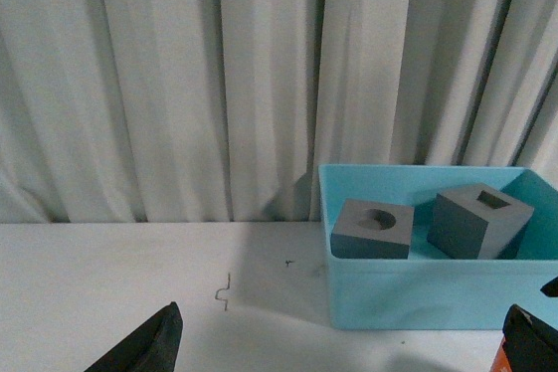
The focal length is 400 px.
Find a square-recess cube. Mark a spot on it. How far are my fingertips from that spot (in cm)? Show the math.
Where the fingertips would meet: pixel (332, 309), depth: about 10.2 cm
Square-recess cube: pixel (480, 222), depth: about 49.1 cm
Ahead = object depth - fingertip depth = 49.1 - 10.2 = 38.9 cm
Right of the fingertips: about 21.8 cm
Down from the fingertips: about -2.5 cm
Straight-line distance = sqrt(ahead^2 + right^2 + down^2) = sqrt(38.9^2 + 21.8^2 + (-2.5)^2) = 44.7 cm
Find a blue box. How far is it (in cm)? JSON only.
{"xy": [428, 289], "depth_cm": 40.1}
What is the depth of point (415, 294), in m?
0.41
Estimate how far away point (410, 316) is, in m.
0.43
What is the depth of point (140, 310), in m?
0.47
